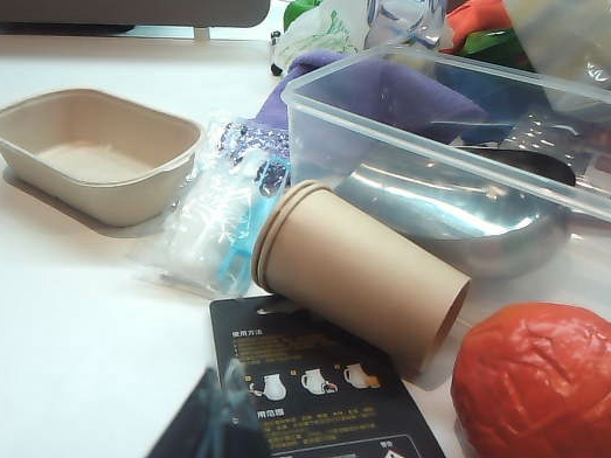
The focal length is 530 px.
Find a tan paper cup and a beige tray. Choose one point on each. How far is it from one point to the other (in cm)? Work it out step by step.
Tan paper cup: at (325, 254), depth: about 27.2 cm
Beige tray: at (115, 157), depth: about 47.6 cm
Offset across the image: about 17.9 cm
Depth offset = 47.6 - 27.2 = 20.4 cm
Distance = sqrt(offset across the image^2 + depth offset^2) = sqrt(17.9^2 + 20.4^2) = 27.1 cm
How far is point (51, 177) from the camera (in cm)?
37.9
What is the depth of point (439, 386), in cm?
27.0
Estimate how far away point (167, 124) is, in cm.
43.9
